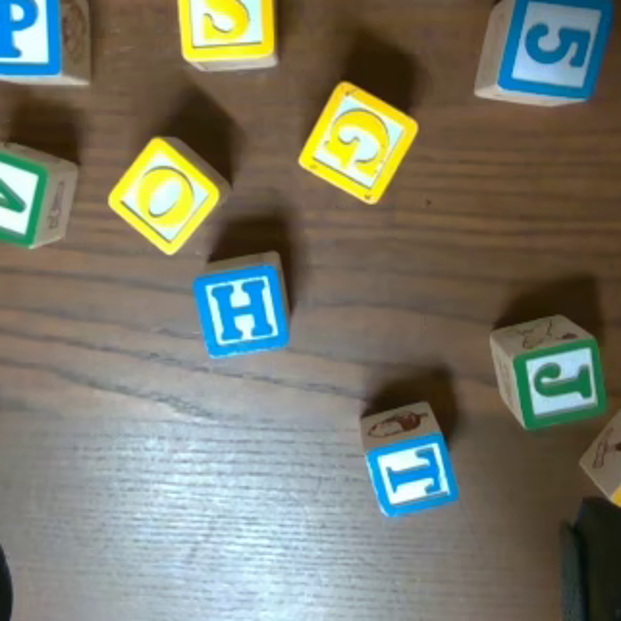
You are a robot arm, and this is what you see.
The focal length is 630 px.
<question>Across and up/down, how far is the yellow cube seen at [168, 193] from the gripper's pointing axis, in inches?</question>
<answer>Go 1.4 inches left and 1.0 inches up.</answer>
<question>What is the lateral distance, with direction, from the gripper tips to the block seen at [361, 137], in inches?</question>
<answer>Probably 1.2 inches right.</answer>
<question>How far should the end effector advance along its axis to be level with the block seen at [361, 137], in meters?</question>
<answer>0.141 meters from the fingertips.</answer>
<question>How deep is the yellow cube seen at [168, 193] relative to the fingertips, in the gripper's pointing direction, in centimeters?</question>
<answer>14.3 centimeters along the approach axis.</answer>
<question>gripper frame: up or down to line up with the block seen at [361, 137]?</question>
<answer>Go up.</answer>
